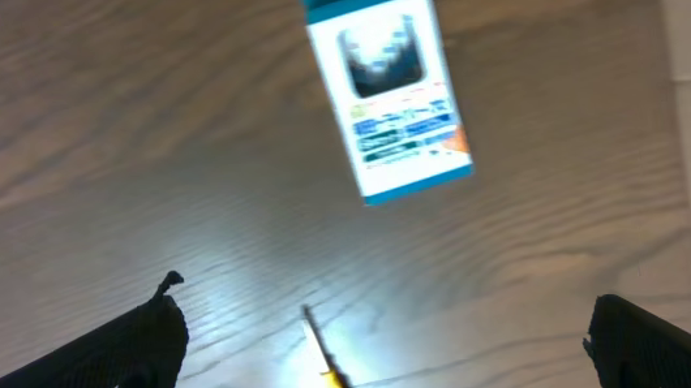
- how far do I still have to push forward to be even with the box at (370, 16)
- 21.0 centimeters
- For the fingers to point straight at the box, how much horizontal and vertical travel is needed?
- 0.9 centimeters to the left / 5.2 centimeters up
